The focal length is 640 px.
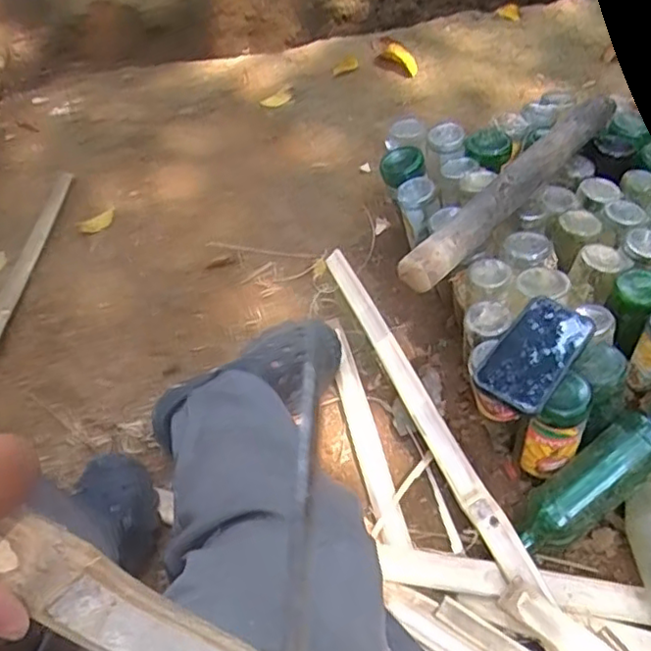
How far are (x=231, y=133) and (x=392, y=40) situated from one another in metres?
0.476

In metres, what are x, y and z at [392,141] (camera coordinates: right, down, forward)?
(0.102, -0.279, 0.978)

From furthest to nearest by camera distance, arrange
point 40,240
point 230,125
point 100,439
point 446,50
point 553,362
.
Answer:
point 446,50 → point 230,125 → point 40,240 → point 100,439 → point 553,362

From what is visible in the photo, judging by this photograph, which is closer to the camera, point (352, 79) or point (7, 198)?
point (7, 198)

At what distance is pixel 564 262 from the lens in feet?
2.971

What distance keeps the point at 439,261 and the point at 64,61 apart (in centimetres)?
136.0

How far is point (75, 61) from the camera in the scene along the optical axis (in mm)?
1675

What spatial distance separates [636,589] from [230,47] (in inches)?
64.68

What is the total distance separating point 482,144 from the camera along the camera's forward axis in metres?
0.973

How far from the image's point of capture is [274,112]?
4.510 feet

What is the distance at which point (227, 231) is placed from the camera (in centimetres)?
115.7

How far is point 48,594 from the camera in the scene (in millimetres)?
235

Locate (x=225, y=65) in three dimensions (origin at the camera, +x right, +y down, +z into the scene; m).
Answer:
(-0.234, -0.606, 1.500)

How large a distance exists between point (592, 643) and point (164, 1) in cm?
165.3

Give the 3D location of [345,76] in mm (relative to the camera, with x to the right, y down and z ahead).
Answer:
(45, -557, 1443)

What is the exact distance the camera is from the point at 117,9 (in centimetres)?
166.0

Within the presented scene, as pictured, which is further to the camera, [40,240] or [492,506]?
[40,240]

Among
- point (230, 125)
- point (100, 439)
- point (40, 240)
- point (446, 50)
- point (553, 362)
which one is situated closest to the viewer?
point (553, 362)

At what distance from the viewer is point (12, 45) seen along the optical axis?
165.5 cm

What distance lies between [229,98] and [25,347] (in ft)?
2.255

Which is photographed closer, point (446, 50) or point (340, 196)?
point (340, 196)

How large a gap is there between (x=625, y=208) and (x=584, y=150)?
0.126 metres

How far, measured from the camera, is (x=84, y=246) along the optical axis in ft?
3.764
